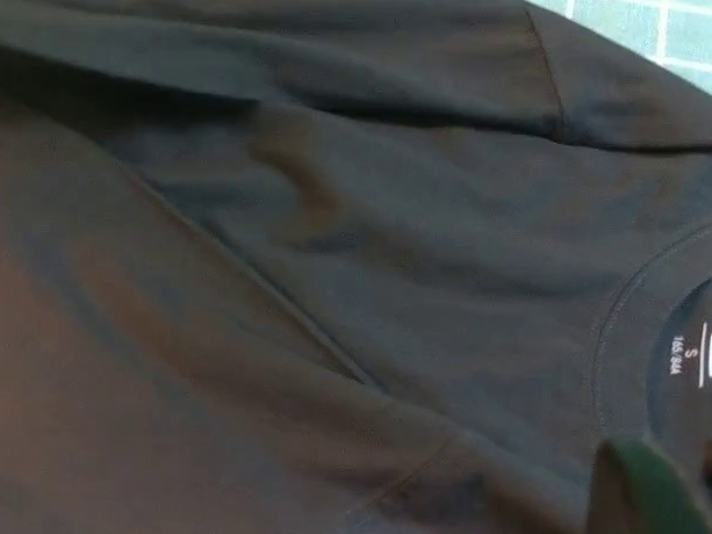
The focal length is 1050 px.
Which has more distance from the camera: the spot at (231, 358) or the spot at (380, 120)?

The spot at (380, 120) sits farther back.

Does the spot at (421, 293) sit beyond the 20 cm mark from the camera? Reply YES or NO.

YES

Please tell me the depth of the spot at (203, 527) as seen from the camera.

Looks like 41.2 cm.

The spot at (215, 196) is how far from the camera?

It's about 49.3 cm away.

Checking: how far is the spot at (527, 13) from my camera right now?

About 56.1 cm from the camera.

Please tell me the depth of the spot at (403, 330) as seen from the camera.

Roughly 46.3 cm from the viewpoint.

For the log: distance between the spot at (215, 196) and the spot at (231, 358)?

They're about 8.5 cm apart.

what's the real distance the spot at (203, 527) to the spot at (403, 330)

12.1 cm or so.

